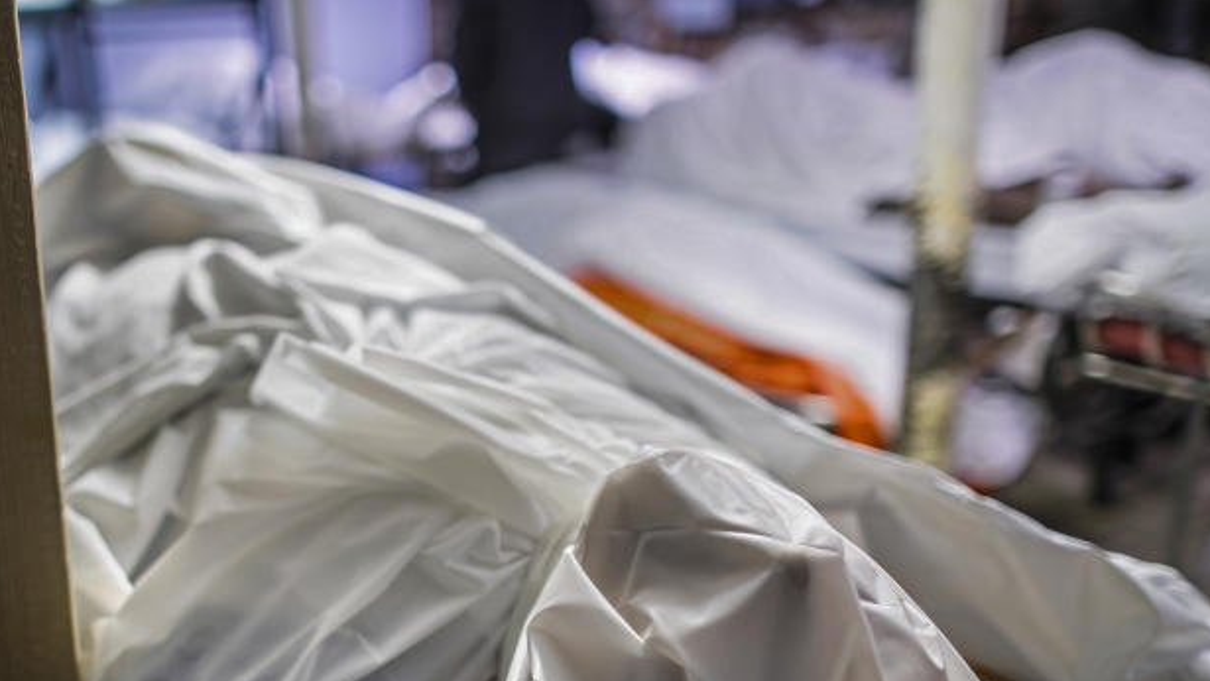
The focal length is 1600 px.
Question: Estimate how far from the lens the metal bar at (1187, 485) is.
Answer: The depth is 3.0 m.

